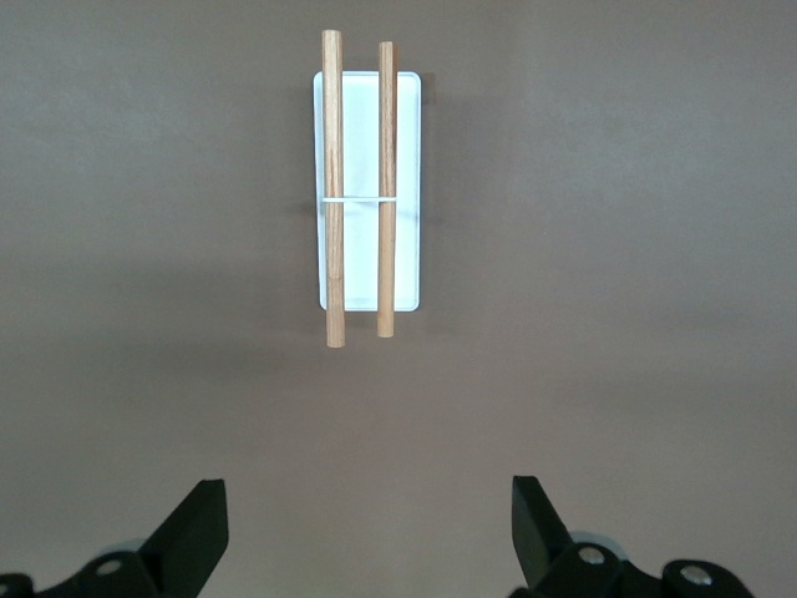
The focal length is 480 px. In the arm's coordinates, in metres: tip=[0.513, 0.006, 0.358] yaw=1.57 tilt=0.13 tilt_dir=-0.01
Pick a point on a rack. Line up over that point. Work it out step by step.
Rack: at (363, 125)
Going straight down, the gripper lands at: (390, 309)
Offset right in the picture ≈ -0.027 m
Offset up in the picture ≈ 0.166 m
Picture right, in the arm's axes = (cos(yaw), sin(yaw)) = (cos(1.57), sin(1.57)) = (0.001, 1.000)
Picture up, in the arm's axes = (-sin(yaw), cos(yaw)) = (-1.000, 0.001)
Move = offset right × picture right + offset up × picture up = -0.027 × (0.001, 1.000) + 0.166 × (-1.000, 0.001) = (-0.166, -0.027) m
New position = tip + move = (0.513, 0.006) + (-0.166, -0.027) = (0.347, -0.021) m
Distance to move = √((-0.166)² + (-0.027)²) = 0.168 m
Already lined up (within 0.02 m)? 0.168 ≥ 0.02, so no
